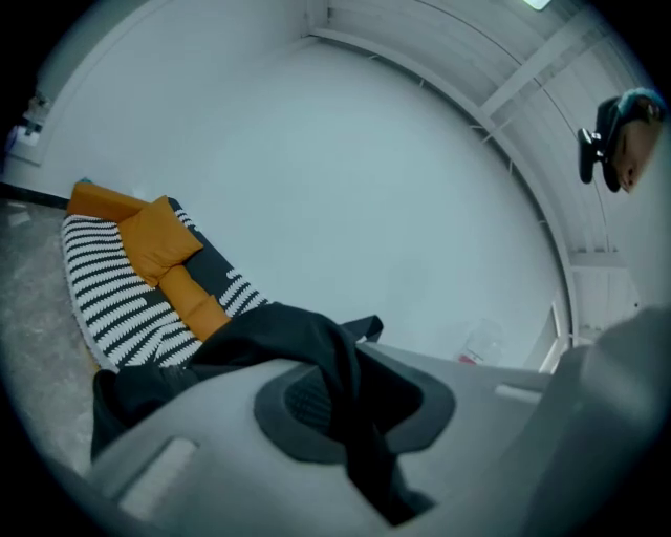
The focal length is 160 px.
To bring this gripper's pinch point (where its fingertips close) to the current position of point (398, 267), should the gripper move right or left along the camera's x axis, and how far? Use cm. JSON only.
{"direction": "right", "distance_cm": 33.6}

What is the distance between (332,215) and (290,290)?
473mm

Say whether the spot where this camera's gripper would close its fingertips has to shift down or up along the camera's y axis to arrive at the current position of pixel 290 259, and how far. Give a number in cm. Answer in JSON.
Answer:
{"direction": "up", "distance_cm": 10.0}

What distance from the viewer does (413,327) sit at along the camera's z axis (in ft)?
2.953

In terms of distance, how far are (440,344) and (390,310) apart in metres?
0.484

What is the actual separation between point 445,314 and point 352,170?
3.566ft

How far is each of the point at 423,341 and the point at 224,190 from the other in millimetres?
1576

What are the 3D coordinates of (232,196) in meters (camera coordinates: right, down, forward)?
(-0.648, -0.432, 0.802)

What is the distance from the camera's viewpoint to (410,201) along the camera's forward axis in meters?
0.891

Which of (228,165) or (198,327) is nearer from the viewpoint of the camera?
(198,327)

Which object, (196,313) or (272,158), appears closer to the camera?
(196,313)

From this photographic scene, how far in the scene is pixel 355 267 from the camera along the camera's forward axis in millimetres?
869

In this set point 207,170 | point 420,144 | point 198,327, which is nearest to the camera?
point 198,327

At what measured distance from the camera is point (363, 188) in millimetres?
867

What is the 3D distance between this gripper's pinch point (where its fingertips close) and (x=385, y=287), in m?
0.816

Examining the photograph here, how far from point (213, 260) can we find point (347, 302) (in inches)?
31.49

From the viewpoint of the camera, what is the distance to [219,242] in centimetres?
80.2

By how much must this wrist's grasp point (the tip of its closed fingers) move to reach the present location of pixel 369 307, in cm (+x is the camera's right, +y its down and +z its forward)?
(16.2, 17.3, 76.8)

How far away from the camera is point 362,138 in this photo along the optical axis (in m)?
0.860

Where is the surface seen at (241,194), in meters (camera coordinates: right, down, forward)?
(-0.584, -0.439, 0.808)

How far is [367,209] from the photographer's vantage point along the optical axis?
0.871 metres

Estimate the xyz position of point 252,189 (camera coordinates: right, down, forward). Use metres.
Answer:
(-0.517, -0.467, 0.812)

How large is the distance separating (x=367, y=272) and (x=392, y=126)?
106.0 cm

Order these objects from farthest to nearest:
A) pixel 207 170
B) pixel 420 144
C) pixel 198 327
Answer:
pixel 420 144 → pixel 207 170 → pixel 198 327

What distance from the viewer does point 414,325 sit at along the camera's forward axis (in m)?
0.901

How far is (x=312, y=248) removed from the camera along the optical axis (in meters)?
0.849

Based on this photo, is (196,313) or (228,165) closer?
(196,313)
